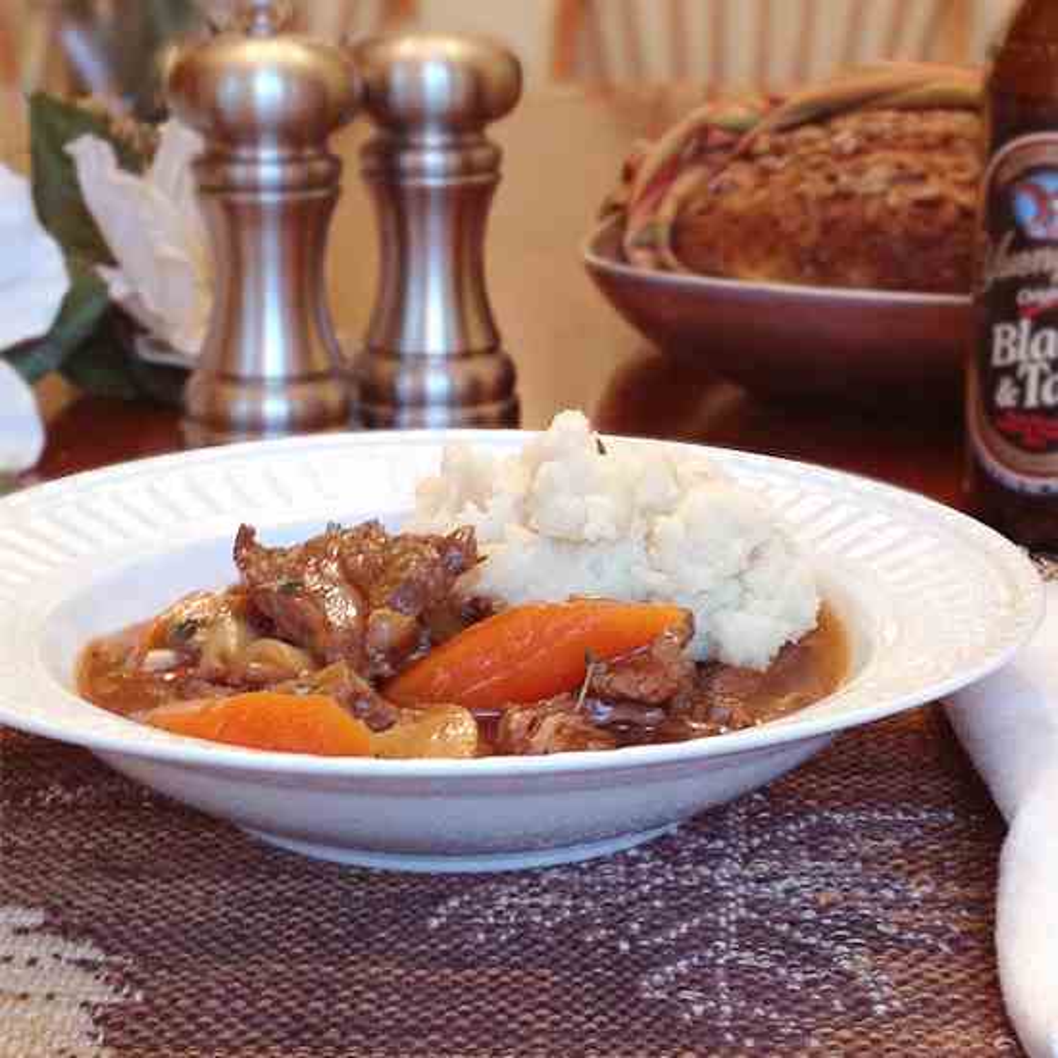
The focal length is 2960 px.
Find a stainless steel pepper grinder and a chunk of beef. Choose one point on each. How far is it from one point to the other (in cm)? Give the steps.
Stainless steel pepper grinder: pixel (433, 229), depth ~ 95.1 cm
Chunk of beef: pixel (356, 591), depth ~ 70.6 cm
Offset across the image ~ 11.2 cm
Depth offset = 95.1 - 70.6 = 24.5 cm
Distance = sqrt(offset across the image**2 + depth offset**2) = sqrt(11.2**2 + 24.5**2) = 26.9 cm
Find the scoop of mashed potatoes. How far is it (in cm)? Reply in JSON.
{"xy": [628, 535], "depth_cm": 69.8}
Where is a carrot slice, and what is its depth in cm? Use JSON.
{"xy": [529, 654], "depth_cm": 67.7}
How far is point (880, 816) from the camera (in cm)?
67.3
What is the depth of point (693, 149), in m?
1.018
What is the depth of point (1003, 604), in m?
0.678
